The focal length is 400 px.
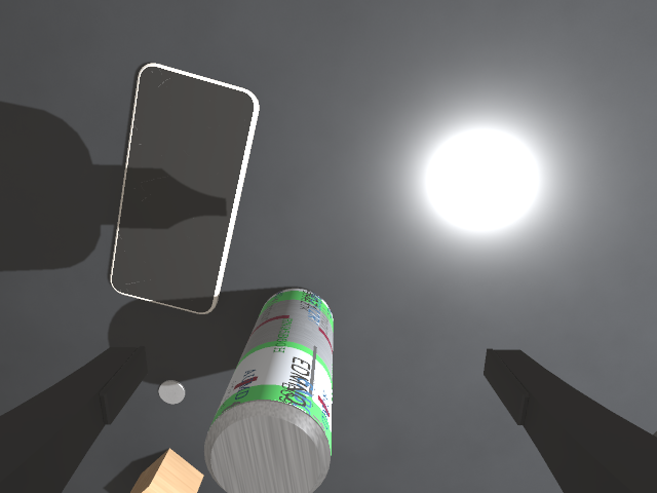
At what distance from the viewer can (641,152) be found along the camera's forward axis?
25.8 cm

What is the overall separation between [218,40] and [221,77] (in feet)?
0.069

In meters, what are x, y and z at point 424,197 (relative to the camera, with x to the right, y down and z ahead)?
(0.064, -0.033, 0.269)

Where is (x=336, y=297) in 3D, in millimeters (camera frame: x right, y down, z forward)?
(6, 36, 288)

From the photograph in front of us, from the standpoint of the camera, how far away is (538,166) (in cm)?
26.2

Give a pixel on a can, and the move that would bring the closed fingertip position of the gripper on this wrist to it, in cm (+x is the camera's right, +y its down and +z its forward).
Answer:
[277,402], offset (-1.8, 3.4, 6.0)

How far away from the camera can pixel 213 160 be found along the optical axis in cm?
25.7

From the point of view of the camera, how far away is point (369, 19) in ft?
0.793

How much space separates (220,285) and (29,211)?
0.458 ft

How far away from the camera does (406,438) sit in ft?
1.043

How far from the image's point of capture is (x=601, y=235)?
273 mm

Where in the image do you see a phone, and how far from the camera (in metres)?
(181, 187), 0.262 metres

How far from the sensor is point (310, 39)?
0.245m

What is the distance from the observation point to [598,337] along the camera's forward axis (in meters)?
0.292

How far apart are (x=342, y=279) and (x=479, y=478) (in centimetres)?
20.4

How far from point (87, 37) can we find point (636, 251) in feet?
1.258

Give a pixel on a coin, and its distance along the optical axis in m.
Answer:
(171,391), 0.309 m

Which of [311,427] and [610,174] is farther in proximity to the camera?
[610,174]

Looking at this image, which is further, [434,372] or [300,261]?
[434,372]
